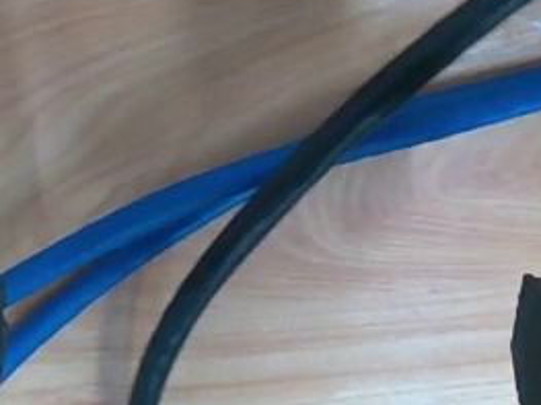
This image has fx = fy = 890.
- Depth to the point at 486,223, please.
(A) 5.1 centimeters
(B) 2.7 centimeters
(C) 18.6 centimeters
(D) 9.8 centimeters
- (C)
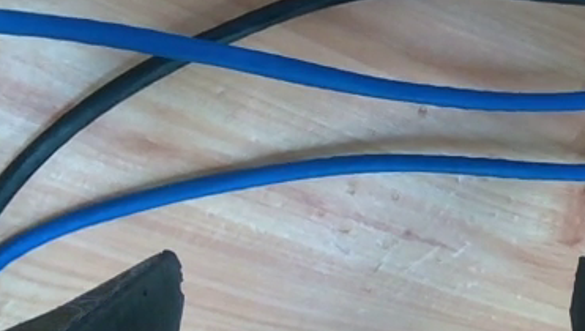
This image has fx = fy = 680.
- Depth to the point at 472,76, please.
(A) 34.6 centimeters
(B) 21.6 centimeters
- (B)
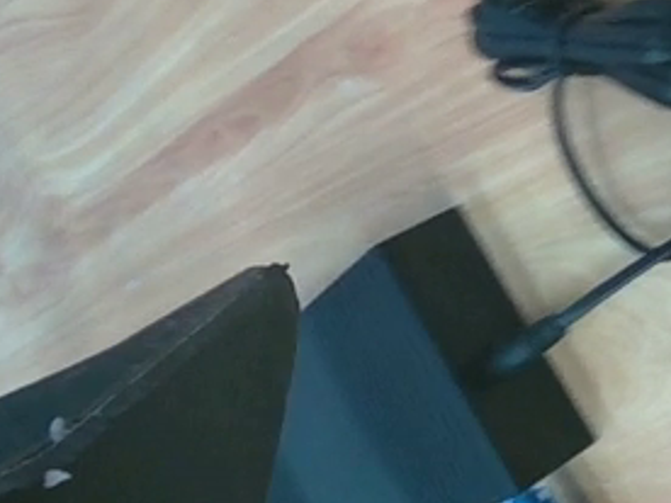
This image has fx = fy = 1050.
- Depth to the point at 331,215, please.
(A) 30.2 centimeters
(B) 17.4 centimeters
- (A)
